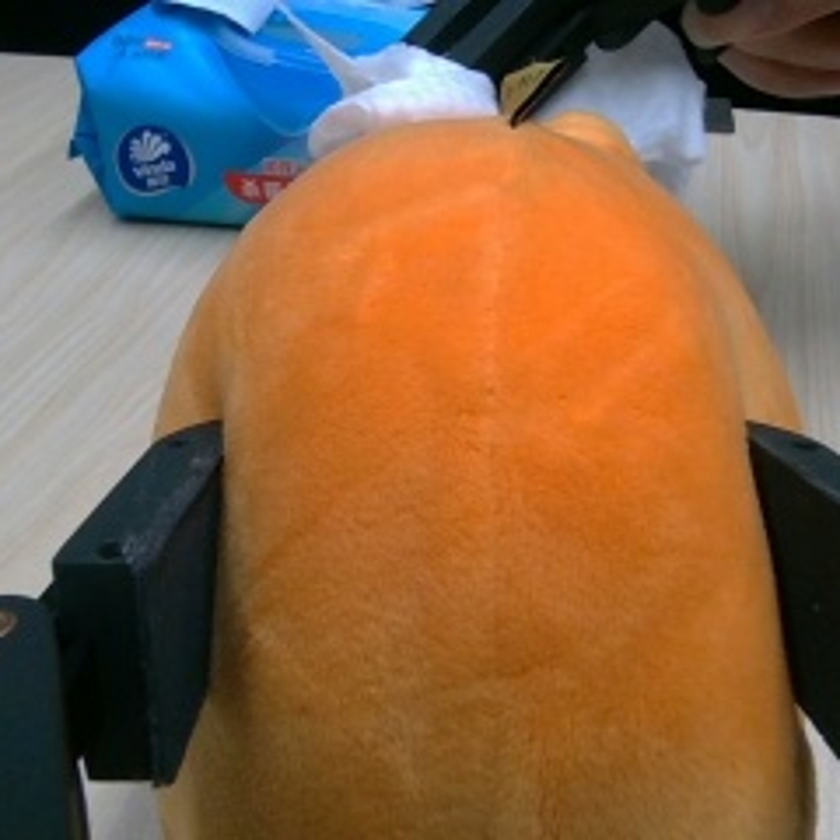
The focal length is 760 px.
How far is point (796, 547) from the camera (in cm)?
8.0
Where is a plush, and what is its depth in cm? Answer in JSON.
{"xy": [477, 358], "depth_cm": 7.4}
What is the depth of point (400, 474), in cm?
7.1
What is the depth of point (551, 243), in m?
0.080
